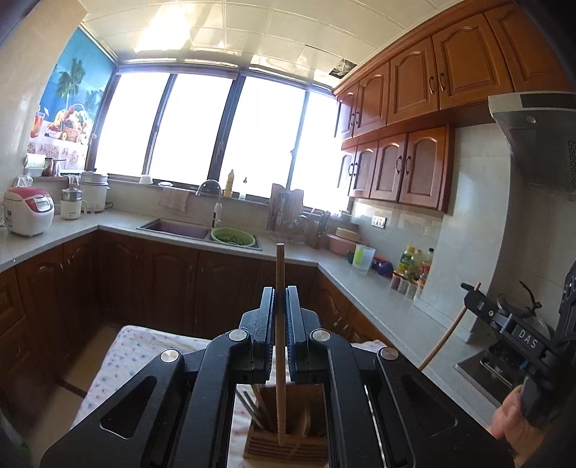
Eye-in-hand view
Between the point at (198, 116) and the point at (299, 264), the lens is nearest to the point at (299, 264).
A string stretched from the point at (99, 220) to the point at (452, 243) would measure 1.95 m.
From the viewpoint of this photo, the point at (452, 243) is 0.73 m away.
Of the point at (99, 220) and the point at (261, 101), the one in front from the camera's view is the point at (99, 220).
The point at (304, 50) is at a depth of 1.21 m.
